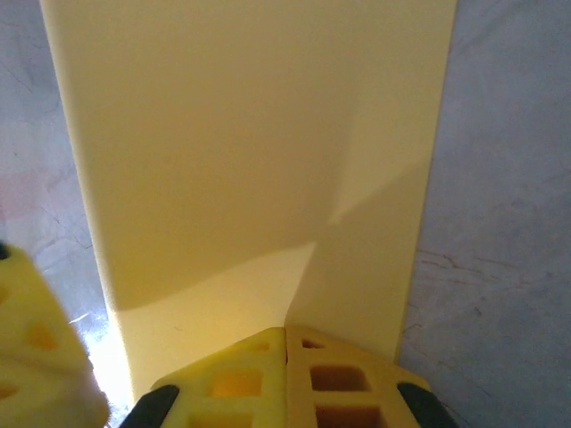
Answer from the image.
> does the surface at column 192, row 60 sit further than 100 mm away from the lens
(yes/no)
No
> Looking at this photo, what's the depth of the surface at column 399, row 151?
6.0 cm
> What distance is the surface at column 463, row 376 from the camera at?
6.5 cm
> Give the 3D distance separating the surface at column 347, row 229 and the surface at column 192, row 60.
5.4 cm
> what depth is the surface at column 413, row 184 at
6.1 cm
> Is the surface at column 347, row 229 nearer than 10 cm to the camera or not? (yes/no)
Yes
